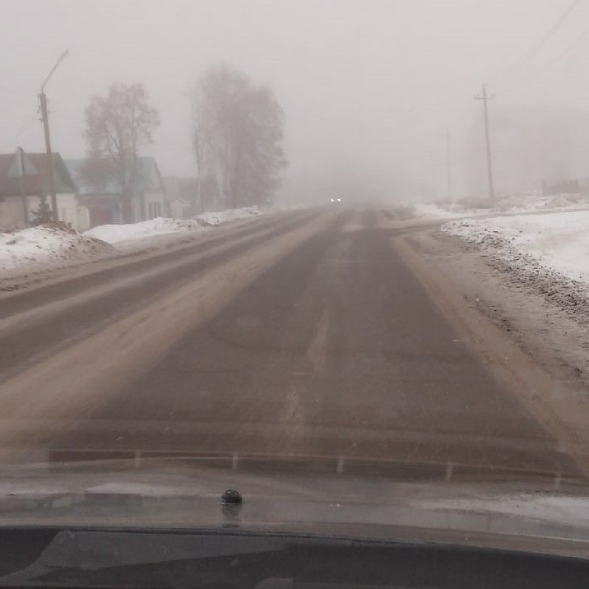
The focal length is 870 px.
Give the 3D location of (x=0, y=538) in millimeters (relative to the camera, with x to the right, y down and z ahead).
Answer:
(-1001, 826, 3063)

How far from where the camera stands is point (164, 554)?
2885 mm

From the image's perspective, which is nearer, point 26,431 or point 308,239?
point 26,431

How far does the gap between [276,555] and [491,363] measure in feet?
19.0

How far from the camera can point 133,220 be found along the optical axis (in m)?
75.0

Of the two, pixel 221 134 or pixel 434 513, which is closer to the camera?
pixel 434 513

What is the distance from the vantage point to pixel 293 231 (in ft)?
112

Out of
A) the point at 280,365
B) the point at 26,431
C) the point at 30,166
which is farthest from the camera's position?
the point at 30,166

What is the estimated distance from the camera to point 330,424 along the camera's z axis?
6.35 meters

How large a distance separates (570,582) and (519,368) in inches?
219

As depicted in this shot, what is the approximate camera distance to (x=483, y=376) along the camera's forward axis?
7.76m

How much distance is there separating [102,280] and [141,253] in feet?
28.6

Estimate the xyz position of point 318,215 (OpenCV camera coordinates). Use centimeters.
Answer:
(155, -504, 5560)

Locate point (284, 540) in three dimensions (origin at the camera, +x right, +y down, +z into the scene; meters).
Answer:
(-0.03, 0.79, 2.89)

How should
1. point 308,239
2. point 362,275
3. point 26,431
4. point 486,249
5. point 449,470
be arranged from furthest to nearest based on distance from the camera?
1. point 308,239
2. point 486,249
3. point 362,275
4. point 26,431
5. point 449,470

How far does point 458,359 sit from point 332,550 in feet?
19.1

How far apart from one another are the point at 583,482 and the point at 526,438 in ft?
5.42

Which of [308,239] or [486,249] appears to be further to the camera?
[308,239]

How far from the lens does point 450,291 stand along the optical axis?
1353cm

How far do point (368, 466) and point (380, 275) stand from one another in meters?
11.2

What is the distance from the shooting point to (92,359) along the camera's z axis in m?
8.92

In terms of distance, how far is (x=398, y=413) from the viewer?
6.58 meters

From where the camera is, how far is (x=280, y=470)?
4.44 meters
